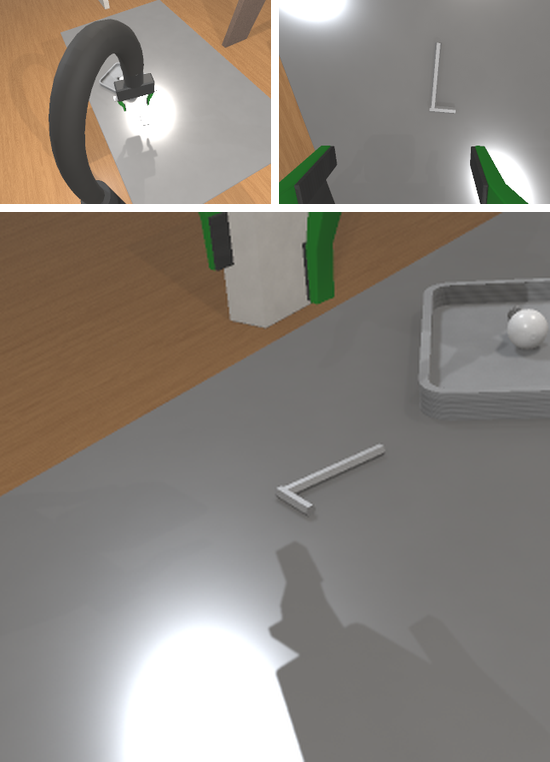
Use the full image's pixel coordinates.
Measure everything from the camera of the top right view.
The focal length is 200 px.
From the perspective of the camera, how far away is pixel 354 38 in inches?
8.04

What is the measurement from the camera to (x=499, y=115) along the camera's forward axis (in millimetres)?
211

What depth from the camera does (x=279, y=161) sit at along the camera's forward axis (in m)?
1.233

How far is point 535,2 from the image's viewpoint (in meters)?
0.172

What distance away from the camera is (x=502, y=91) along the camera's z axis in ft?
0.665

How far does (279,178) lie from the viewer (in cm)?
127.2
